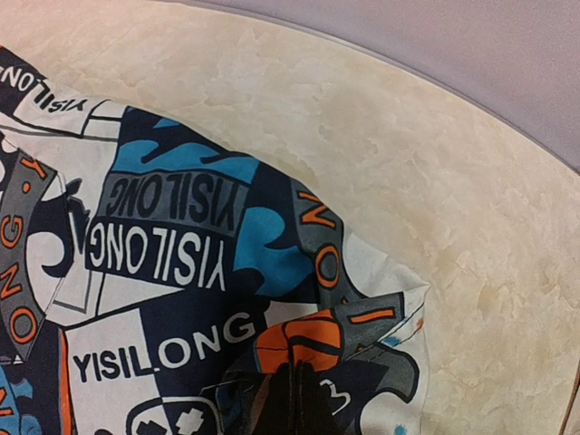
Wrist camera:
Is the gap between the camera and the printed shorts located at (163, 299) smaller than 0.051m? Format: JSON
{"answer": false}
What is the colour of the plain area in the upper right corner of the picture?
Pale lavender-grey
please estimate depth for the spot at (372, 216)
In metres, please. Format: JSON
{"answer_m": 0.157}
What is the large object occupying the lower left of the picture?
It is a piece of patterned fabric that appears to be a garment.
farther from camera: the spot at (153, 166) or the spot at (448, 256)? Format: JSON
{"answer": "spot at (448, 256)"}
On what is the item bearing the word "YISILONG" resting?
On a beige, marbled surface
